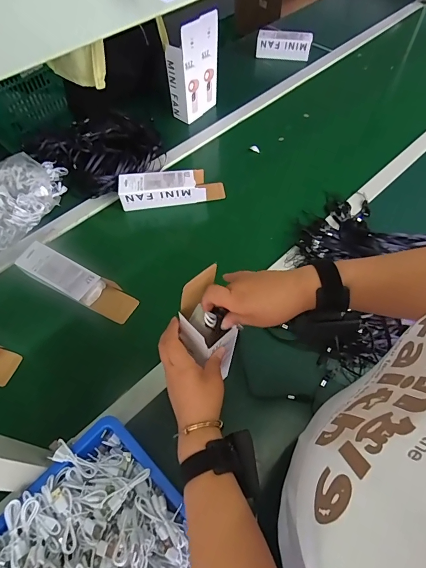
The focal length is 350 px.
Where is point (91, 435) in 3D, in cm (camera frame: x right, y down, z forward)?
(-17.1, 21.3, 49.0)

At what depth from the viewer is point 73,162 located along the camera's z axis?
35.68 inches

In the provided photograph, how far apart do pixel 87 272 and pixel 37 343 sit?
340mm

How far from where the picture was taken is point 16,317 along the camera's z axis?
850 mm

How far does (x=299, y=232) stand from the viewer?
77.6 cm

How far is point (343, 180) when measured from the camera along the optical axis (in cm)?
145.6

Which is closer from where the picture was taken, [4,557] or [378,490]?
[378,490]

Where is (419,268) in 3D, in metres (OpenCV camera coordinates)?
(0.218, -0.017, 0.370)

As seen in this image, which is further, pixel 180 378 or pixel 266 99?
pixel 266 99

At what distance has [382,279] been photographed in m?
0.381

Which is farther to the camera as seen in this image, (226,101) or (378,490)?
(226,101)

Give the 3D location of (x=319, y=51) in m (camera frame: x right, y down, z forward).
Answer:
(0.367, -0.799, 1.193)

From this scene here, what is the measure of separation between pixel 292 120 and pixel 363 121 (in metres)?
0.291

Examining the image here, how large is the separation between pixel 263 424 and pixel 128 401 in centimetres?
22.8

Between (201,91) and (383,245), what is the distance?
65.9 cm

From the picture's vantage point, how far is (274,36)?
118.0 cm

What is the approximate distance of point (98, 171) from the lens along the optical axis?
2.831 feet

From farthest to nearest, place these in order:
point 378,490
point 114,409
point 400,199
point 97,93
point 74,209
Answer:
point 400,199 → point 97,93 → point 74,209 → point 114,409 → point 378,490

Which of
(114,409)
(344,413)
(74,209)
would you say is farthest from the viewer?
(74,209)

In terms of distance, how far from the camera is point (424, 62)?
4.254ft

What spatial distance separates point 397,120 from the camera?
132.1 cm

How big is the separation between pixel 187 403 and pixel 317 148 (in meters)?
1.234

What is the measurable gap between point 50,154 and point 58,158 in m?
0.022
